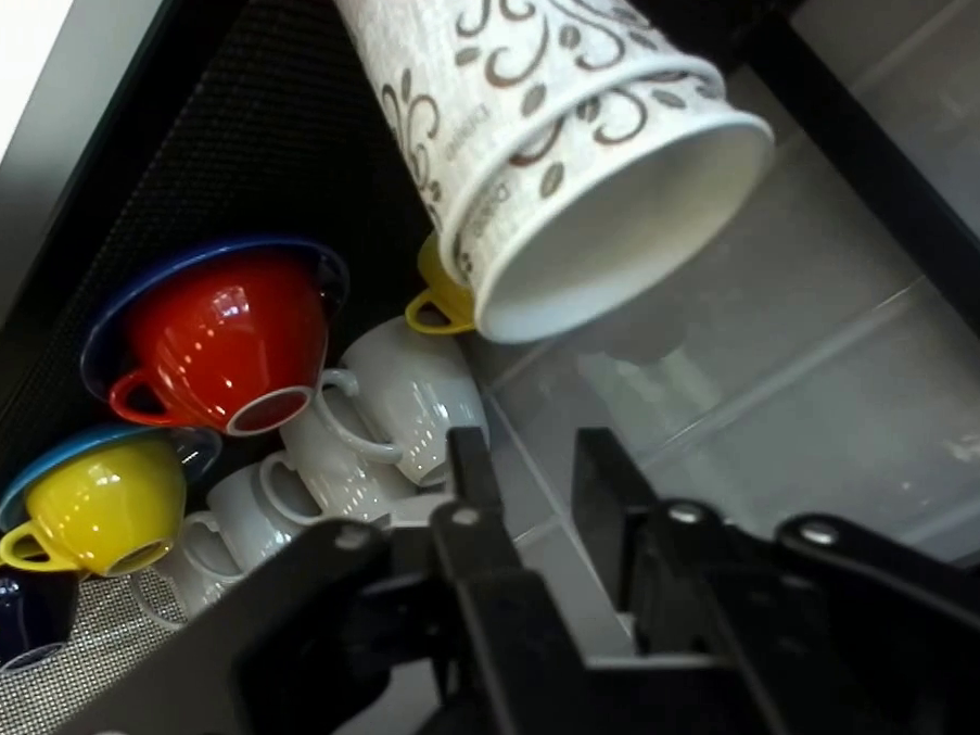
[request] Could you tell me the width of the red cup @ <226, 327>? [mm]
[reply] 90mm, roughly.
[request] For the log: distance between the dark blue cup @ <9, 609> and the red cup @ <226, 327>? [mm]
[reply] The distance is about 317mm.
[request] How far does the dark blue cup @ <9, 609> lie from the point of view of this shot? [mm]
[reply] The depth is 535mm.
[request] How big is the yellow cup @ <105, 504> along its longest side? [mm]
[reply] Probably 109mm.
